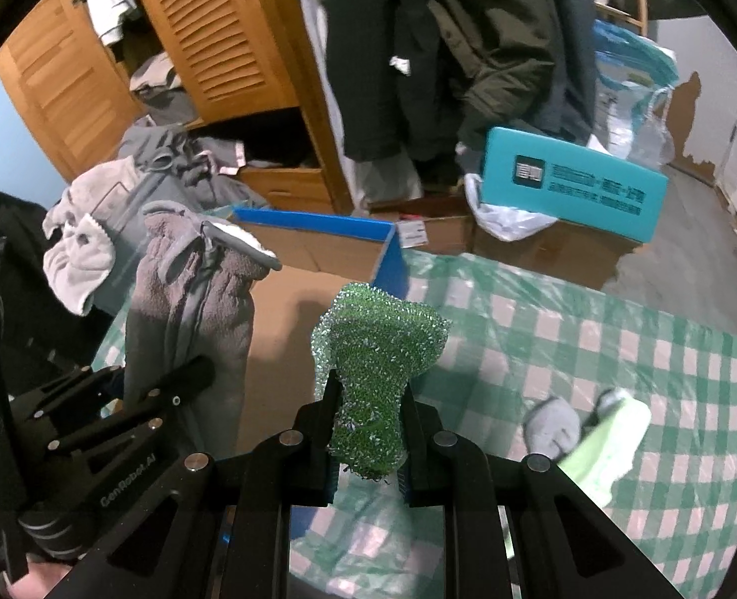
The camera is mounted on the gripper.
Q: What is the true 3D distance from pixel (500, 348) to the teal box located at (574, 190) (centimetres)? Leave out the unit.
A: 32.0
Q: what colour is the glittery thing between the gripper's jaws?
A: green
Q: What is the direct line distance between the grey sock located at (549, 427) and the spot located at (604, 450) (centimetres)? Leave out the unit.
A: 6.5
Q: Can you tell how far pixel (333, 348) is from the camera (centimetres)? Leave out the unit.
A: 12.3
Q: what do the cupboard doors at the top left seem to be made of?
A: wood
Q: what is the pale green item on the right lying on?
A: a checked tablecloth
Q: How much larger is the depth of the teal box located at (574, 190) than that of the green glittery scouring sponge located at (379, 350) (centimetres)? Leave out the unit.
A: 28.3
